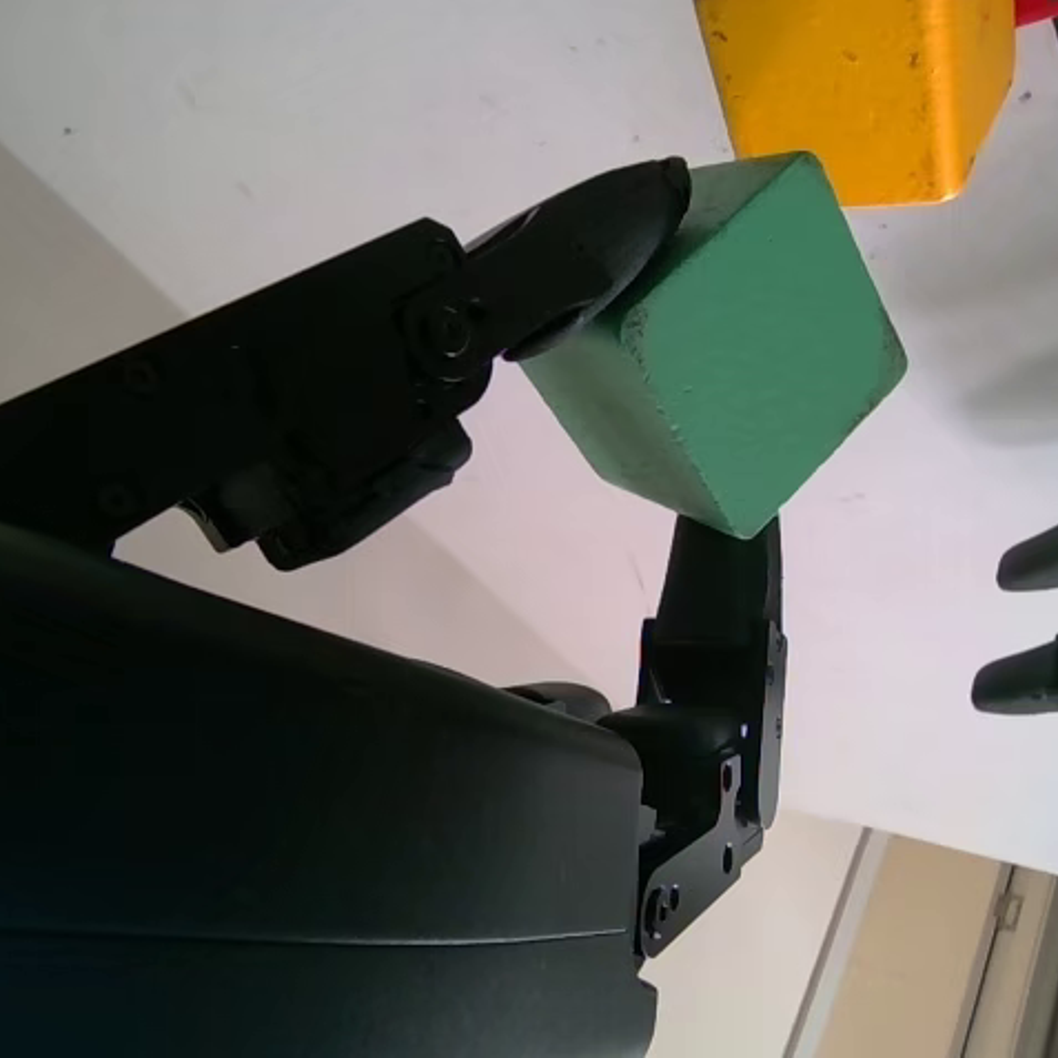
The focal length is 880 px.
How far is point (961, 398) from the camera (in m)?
0.336
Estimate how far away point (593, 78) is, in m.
0.303
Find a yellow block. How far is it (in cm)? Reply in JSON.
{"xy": [861, 80], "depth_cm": 16.1}
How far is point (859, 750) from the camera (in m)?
0.631
